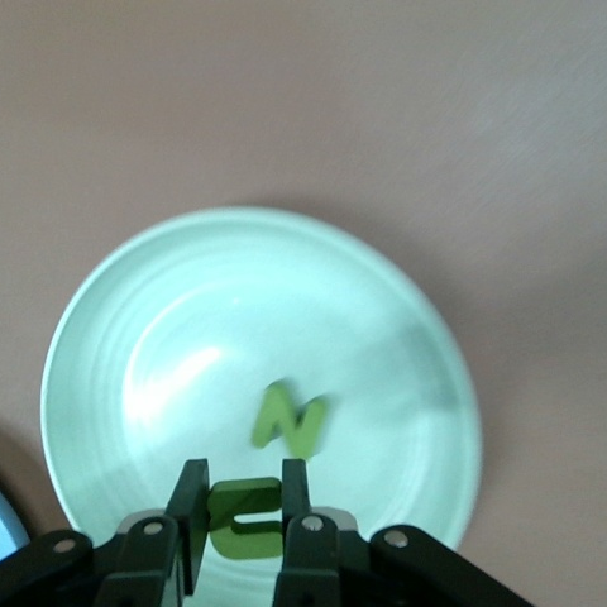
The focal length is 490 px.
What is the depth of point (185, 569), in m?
0.12
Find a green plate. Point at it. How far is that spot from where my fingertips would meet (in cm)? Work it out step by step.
Where the fingertips would meet: at (245, 483), depth ≈ 16.4 cm
Green plate: at (228, 304), depth ≈ 23.3 cm
Ahead = object depth − fingertip depth = 23.3 − 16.4 = 6.9 cm
Right of the fingertips ≈ -1.2 cm
Down from the fingertips ≈ -6.0 cm
Total distance = √(ahead² + right² + down²) = √(6.9² + (-1.2)² + (-6.0)²) = 9.2 cm
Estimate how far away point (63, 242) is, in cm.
25.6
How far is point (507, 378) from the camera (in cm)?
21.4
